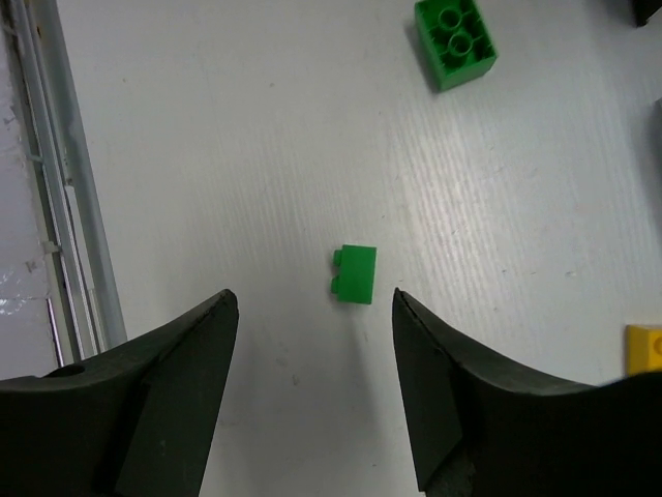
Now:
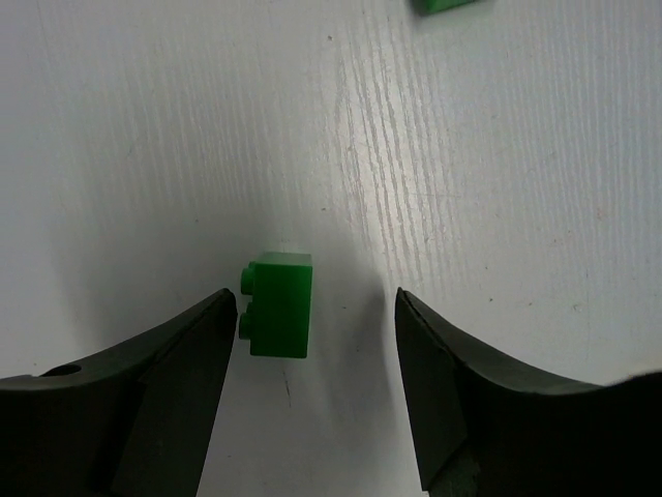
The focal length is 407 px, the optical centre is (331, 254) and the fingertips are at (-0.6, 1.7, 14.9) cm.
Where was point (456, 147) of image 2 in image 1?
[468, 170]
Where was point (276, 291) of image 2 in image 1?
[352, 265]
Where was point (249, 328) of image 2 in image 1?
[336, 287]
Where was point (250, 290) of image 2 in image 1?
[339, 264]
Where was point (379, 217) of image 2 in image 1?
[419, 219]
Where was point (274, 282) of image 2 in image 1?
[350, 260]
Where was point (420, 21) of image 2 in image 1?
[436, 96]
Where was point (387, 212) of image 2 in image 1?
[425, 216]
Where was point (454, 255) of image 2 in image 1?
[474, 241]
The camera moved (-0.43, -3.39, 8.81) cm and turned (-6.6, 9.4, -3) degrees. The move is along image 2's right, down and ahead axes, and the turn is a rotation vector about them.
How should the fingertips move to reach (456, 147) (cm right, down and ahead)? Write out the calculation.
Match in image 1: (468, 170)
Lens distortion: small
Without the rotation = (468, 170) rotated by (6.6, -9.4, 3) degrees = (405, 130)
Disparity in x = 405 − 456 = -51 px
Pixels from centre = 405 − 331 = 74 px
Depth = (focal length × move right − pixels from centre × move ahead) / disparity = (407 × (-0.43) − 74 × 8.81) / (-51) = (-175.01 − 651.94) / (-51) = -826.95 / (-51) = 16.2 cm
Right of the camera = (x − centre x) × depth / focal length = (456 − 331) × 16.2 / 407 = 5.0 cm
Down from the camera = (y − centre y) × depth / focal length = (147 − 254) × 16.2 / 407 = -4.3 cm
From the fingertips = (right, down, depth) − fingertips = (5.0, -4.3, 16.2) − (-0.6, 1.7, 14.9) = (5.6, -6.0, 1.3) cm
Would closing now pinch that exact spot? no
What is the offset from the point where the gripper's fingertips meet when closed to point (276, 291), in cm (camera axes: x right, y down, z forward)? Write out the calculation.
Match in image 1: (352, 265)
Lens distortion: small
Without the rotation = (352, 265) rotated by (6.6, -9.4, 3) degrees = (286, 217)
Disparity in y = 217 − 291 = -74 px
Pixels from centre = 217 − 254 = -37 px
Depth = (focal length × move down − pixels from centre × move ahead) / disparity = (407 × (-3.39) − (-37) × 8.81) / (-74) = (-1379.73 − (-325.97)) / (-74) = -1053.76 / (-74) = 14.2 cm
Right of the camera = (x − centre x) × depth / focal length = (276 − 331) × 14.2 / 407 = -1.9 cm
Down from the camera = (y − centre y) × depth / focal length = (291 − 254) × 14.2 / 407 = 1.3 cm
From the fingertips = (right, down, depth) − fingertips = (-1.9, 1.3, 14.2) − (-0.6, 1.7, 14.9) = (-1.3, -0.4, -0.7) cm
Would closing now pinch that exact spot? yes
